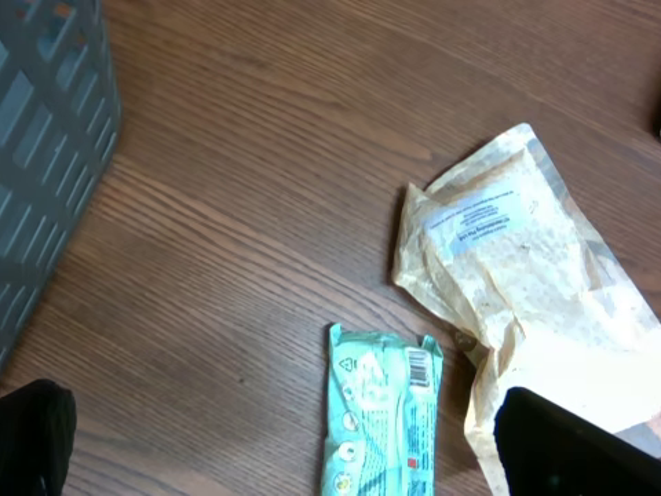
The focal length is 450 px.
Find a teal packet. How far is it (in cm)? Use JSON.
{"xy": [383, 380], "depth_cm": 29.3}
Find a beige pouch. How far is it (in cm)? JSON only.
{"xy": [506, 263], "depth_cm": 29.0}
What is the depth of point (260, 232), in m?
0.33
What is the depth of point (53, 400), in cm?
9.3
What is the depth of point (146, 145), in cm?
32.9
